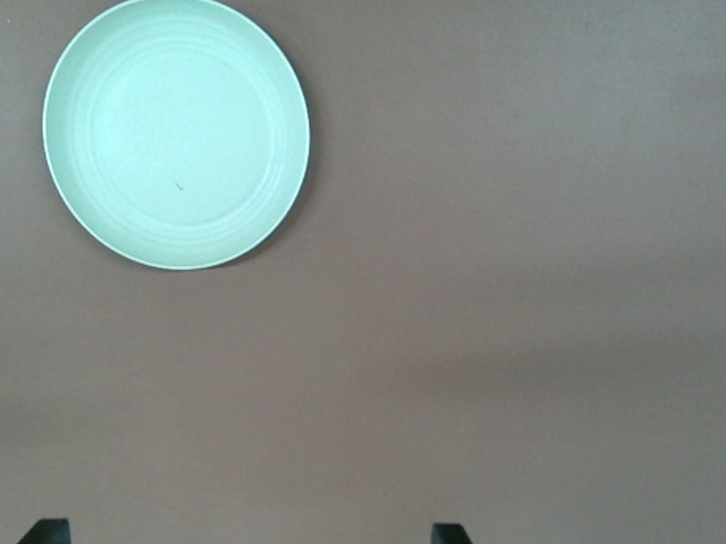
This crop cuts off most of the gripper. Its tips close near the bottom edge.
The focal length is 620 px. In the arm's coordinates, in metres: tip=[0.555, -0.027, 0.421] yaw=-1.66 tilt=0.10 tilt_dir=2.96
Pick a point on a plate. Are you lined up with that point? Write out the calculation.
Plate: pixel (178, 129)
Where the gripper would land: (285, 279)
Offset right in the picture ≈ -0.091 m
Offset up in the picture ≈ 0.136 m
Picture right, in the arm's axes = (cos(yaw), sin(yaw)) = (cos(-1.66), sin(-1.66)) = (-0.089, -0.996)
Picture up, in the arm's axes = (-sin(yaw), cos(yaw)) = (0.996, -0.089)
Move = offset right · picture right + offset up · picture up = -0.091 · (-0.089, -0.996) + 0.136 · (0.996, -0.089) = (0.144, 0.079) m
Goal = tip + move = (0.555, -0.027) + (0.144, 0.079) = (0.699, 0.052) m
Length of the move = √(0.144² + 0.079²) = 0.164 m
Lined up (within 0.02 m)? 0.164 ≥ 0.02, so no
